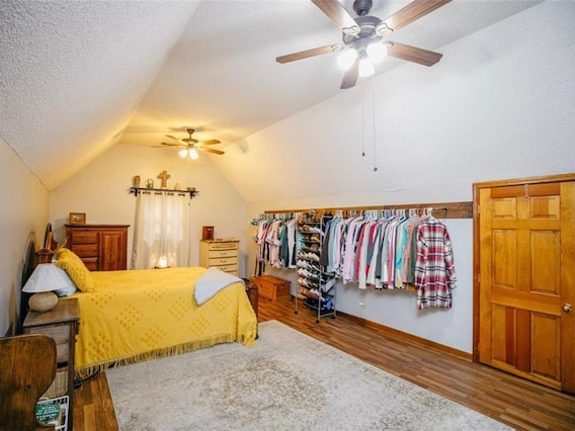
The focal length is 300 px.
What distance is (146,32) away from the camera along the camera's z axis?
5.51 feet

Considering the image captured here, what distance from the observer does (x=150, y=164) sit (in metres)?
5.89

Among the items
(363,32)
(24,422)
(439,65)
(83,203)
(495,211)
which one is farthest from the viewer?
(83,203)

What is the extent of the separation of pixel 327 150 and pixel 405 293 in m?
2.16

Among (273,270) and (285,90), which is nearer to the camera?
(285,90)

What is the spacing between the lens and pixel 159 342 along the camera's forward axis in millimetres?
3045

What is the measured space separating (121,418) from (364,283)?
285cm

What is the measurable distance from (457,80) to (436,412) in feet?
8.95

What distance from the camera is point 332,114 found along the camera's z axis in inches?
146

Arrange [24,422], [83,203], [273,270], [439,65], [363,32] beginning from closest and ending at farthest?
[24,422], [363,32], [439,65], [83,203], [273,270]

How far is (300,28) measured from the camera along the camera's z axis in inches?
87.2

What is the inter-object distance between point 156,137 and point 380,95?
3714mm

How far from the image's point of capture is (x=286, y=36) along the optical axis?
2.31m

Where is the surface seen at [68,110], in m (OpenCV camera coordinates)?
(-1.47, -0.70, 1.97)

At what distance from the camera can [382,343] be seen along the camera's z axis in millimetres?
3704

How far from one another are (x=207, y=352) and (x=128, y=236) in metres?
3.19

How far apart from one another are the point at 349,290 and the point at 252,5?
12.6 ft

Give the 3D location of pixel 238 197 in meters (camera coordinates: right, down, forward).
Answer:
(-1.18, -0.42, 7.15)

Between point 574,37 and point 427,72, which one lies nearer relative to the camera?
point 574,37

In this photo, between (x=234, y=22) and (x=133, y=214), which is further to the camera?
(x=133, y=214)

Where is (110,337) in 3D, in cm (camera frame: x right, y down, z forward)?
(-168, 116, 280)

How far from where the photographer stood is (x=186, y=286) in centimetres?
324

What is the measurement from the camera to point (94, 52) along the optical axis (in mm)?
1452
